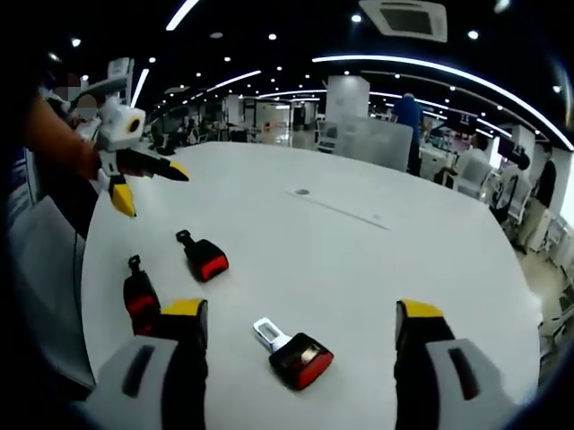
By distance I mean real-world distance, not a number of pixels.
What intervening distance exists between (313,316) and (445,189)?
0.885 meters

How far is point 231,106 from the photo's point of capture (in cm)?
538.2

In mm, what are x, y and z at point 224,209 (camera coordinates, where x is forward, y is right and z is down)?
(436, -169, -25)

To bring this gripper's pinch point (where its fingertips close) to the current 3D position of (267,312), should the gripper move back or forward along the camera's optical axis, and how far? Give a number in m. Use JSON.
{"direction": "forward", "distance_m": 0.084}

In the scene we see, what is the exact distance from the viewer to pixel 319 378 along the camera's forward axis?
13.7 cm

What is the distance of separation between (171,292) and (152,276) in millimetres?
58

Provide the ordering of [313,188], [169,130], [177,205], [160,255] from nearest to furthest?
[160,255] → [177,205] → [313,188] → [169,130]

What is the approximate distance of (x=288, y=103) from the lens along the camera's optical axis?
5498mm

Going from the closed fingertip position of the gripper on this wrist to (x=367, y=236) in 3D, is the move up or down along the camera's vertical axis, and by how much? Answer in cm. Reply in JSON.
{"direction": "up", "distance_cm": 2.9}

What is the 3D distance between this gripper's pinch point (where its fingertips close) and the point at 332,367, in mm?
100

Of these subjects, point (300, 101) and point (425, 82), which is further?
point (300, 101)

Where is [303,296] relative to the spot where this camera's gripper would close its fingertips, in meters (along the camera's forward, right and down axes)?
(0.106, 0.008, 0.039)

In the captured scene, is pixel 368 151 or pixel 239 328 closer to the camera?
pixel 239 328

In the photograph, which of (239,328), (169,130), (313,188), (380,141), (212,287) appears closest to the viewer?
(239,328)

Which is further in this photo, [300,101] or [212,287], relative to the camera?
[300,101]

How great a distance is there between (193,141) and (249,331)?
6.443 metres

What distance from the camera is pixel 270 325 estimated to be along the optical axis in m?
0.189

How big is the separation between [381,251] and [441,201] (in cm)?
47.5

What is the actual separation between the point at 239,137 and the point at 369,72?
4.552 metres

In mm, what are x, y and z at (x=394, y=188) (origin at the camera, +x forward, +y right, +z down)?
(607, 357, -111)

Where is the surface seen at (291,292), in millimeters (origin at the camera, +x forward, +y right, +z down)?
(238, -5, 97)

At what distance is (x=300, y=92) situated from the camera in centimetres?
536.4

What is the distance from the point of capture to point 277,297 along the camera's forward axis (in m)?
0.229

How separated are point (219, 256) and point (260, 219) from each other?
16.0cm

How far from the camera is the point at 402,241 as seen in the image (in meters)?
0.337

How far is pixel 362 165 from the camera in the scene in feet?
2.874

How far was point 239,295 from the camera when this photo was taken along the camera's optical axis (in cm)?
22.8
